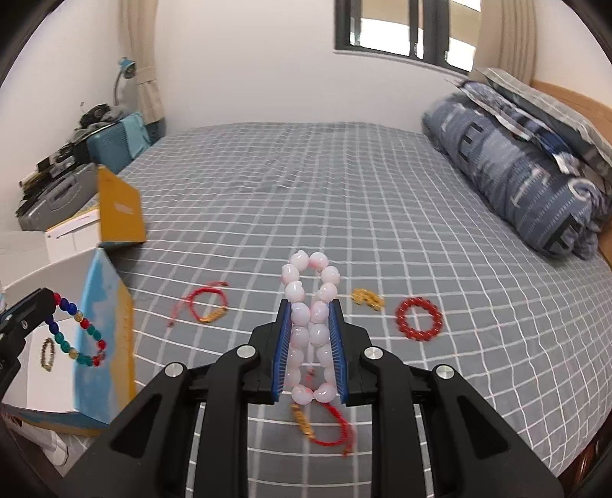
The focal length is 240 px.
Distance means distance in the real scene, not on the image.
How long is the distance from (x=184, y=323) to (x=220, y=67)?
1201mm

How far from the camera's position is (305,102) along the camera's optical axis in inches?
38.76

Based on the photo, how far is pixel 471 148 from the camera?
62.5 centimetres

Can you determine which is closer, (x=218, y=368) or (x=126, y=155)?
(x=218, y=368)

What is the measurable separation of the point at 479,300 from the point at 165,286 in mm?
528

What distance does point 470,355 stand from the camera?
250 mm

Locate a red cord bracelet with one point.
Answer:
(206,302)

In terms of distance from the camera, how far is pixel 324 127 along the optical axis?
999mm

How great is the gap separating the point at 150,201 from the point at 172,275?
1.276ft

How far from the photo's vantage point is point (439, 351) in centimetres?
26.3

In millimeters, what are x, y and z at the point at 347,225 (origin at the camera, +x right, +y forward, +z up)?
(73, 495, 52)

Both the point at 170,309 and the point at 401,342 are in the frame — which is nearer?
the point at 401,342

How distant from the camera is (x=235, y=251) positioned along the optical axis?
41.8cm

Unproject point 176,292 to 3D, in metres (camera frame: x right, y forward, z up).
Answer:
(-0.219, 0.329, -0.068)

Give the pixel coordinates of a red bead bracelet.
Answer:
(419, 320)

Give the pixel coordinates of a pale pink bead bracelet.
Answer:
(310,326)

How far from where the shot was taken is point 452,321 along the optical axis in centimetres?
29.5

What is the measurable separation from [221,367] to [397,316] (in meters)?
0.291

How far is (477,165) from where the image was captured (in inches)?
24.09

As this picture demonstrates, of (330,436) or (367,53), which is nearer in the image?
(330,436)
